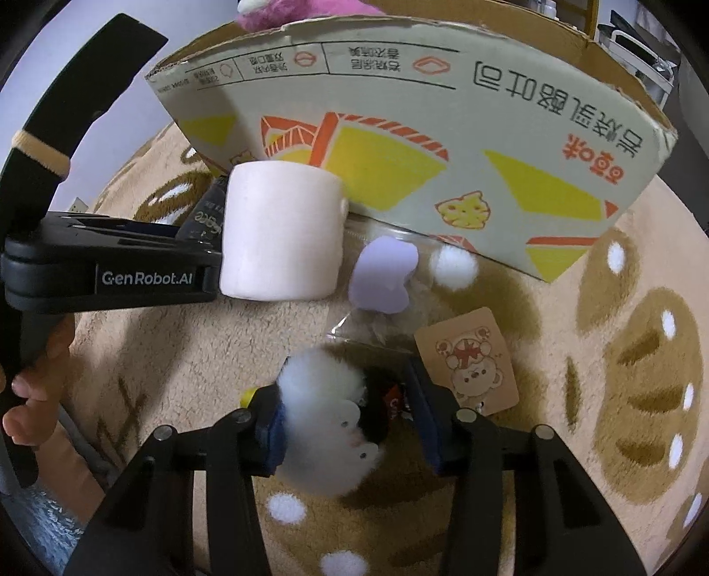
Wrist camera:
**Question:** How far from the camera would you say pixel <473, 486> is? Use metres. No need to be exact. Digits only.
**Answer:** 0.05

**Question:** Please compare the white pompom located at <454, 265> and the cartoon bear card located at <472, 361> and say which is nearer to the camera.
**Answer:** cartoon bear card

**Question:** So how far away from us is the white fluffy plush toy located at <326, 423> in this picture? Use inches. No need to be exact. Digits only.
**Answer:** 3

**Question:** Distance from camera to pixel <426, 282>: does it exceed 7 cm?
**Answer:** yes

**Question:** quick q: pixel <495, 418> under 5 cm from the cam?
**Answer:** no

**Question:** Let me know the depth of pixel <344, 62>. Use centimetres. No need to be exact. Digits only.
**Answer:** 6

